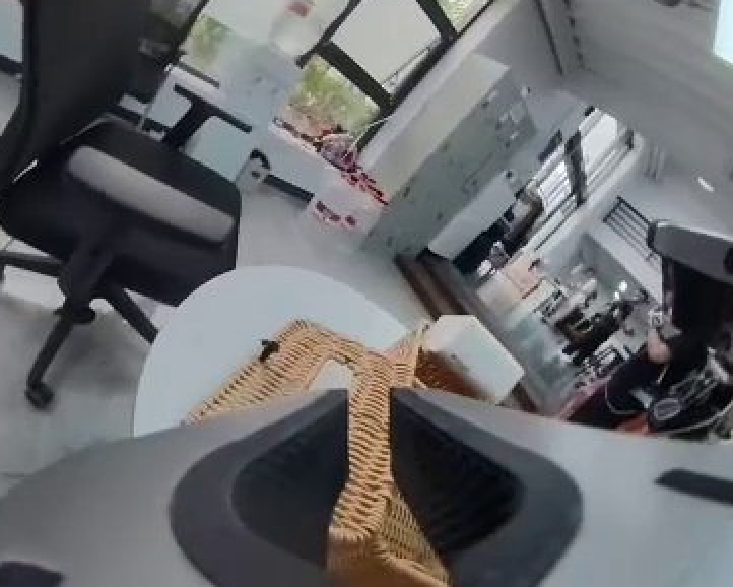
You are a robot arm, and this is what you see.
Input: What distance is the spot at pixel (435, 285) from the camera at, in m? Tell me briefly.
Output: 3.01 metres from the camera.
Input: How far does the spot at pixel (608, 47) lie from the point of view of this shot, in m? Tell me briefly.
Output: Around 1.80 metres.
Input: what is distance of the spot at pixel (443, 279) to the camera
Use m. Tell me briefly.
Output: 3.12 metres.
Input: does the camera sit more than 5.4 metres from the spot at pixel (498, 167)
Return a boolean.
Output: False
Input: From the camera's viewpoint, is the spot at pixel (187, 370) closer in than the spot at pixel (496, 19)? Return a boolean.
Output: True
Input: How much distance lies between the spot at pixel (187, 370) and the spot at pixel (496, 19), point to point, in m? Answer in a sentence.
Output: They're about 3.08 metres apart.
